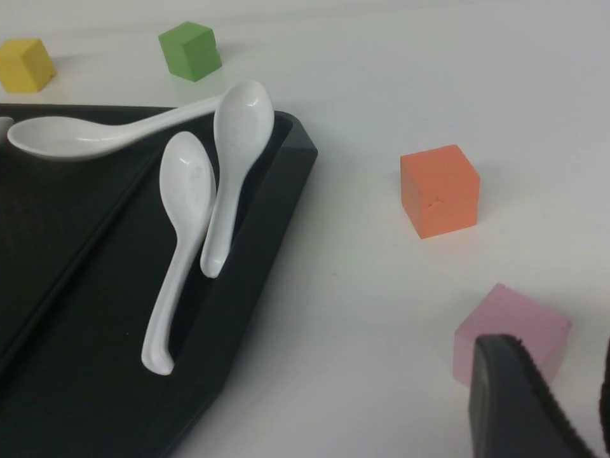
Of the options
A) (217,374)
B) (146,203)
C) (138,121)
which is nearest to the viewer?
(217,374)

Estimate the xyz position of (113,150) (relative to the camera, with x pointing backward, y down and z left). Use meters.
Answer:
(-0.440, -0.059, 0.143)

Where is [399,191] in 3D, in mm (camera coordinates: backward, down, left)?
(-364, -24, -60)

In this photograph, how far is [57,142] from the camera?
0.431 m

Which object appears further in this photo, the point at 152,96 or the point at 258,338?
the point at 152,96

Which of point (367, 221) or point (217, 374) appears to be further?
point (367, 221)

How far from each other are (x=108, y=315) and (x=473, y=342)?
196 millimetres

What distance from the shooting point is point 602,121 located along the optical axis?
1.222ft

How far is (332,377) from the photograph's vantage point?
0.276m

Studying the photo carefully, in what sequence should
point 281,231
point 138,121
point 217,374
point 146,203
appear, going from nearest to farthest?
1. point 217,374
2. point 281,231
3. point 146,203
4. point 138,121

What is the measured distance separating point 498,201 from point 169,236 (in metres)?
0.201

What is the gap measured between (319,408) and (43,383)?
14.1 centimetres

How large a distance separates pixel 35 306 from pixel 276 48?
31.9 centimetres

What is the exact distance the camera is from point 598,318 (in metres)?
0.271

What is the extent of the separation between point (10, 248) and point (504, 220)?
1.027ft

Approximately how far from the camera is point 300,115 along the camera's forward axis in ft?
1.478

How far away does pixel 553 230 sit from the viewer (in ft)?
1.033

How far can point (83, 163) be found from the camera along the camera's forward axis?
44.4 centimetres

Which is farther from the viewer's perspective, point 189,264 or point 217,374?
point 189,264

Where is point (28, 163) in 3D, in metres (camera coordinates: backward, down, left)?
(-0.462, -0.051, 0.215)

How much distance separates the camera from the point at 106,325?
31.5cm

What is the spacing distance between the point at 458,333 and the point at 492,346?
14.7 centimetres

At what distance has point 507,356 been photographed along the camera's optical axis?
9.8cm
